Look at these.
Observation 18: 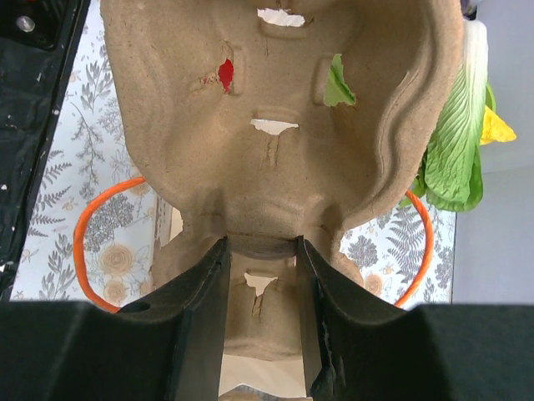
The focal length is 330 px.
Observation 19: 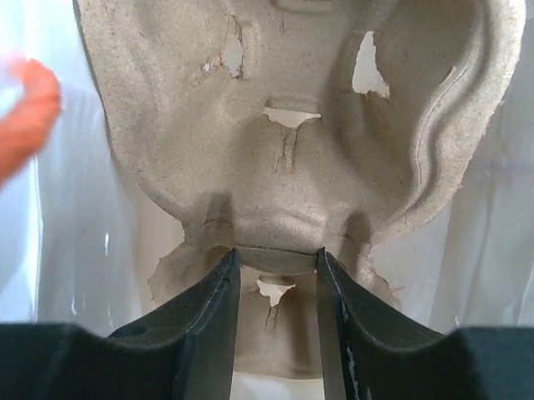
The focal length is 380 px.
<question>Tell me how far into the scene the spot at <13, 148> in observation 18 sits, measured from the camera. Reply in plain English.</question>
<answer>41 centimetres.</answer>
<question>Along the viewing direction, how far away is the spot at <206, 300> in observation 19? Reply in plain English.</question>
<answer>Its depth is about 9 centimetres.</answer>
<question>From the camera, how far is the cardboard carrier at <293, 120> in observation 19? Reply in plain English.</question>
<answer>16 centimetres or so.</answer>
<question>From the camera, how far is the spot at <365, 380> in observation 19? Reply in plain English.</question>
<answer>It's roughly 6 centimetres from the lens.</answer>
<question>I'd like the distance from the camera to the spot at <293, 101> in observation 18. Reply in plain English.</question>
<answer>Looks like 15 centimetres.</answer>
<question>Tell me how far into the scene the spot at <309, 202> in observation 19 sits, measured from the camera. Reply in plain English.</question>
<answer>Looks like 14 centimetres.</answer>
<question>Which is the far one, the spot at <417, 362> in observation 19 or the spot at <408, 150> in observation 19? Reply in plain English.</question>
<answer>The spot at <408, 150> in observation 19, by depth.</answer>
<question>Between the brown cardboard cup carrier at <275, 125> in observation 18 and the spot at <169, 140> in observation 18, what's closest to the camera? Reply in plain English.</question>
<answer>The spot at <169, 140> in observation 18 is nearer the lens.</answer>
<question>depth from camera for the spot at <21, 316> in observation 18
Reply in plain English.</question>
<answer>It's roughly 3 centimetres from the lens.</answer>
